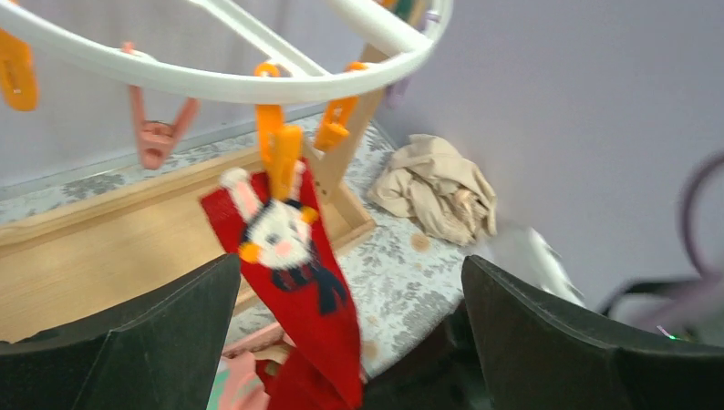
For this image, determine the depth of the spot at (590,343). 3 inches
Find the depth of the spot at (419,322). 26 inches
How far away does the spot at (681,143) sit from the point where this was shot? 22 inches
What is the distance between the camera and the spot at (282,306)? 8 inches
